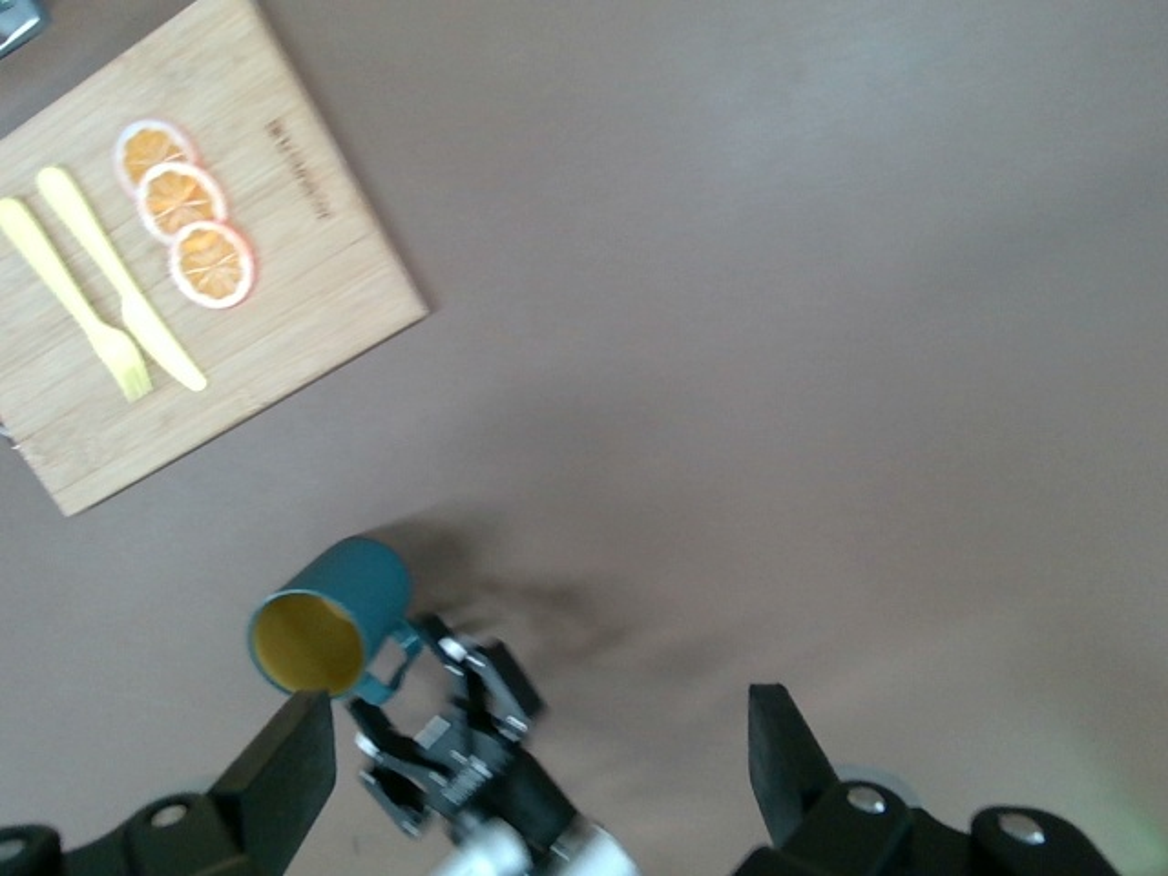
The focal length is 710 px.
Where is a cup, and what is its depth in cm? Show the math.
Location: (318, 634)
Opposite edges: (279, 687), (410, 582)
Apparent size = √((410 − 279)² + (687 − 582)²) = 168 px
Real size ≈ 10.9 cm
Distance = focal length × real size ÷ apparent size = 710 × 10.9 ÷ 168 = 46.1 cm
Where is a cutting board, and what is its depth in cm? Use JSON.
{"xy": [212, 73], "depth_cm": 44.4}
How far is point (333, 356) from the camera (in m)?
0.49
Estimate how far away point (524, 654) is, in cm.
54.2
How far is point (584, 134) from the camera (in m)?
0.45
